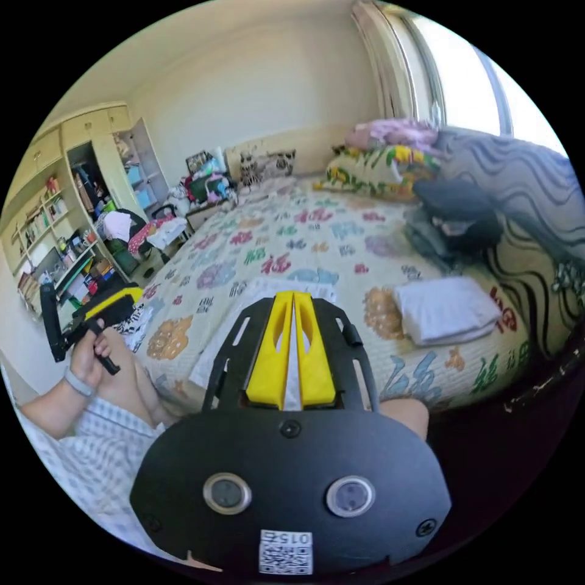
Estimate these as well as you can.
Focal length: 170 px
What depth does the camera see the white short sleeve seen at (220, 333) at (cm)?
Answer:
48.5 cm
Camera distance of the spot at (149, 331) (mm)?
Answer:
553 mm
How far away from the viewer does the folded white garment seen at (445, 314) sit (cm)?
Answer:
32.6 cm
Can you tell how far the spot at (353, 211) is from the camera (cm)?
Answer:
91.5 cm
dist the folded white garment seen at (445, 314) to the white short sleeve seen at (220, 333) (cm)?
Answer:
62.7 cm
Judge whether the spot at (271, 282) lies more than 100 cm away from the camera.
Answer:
no
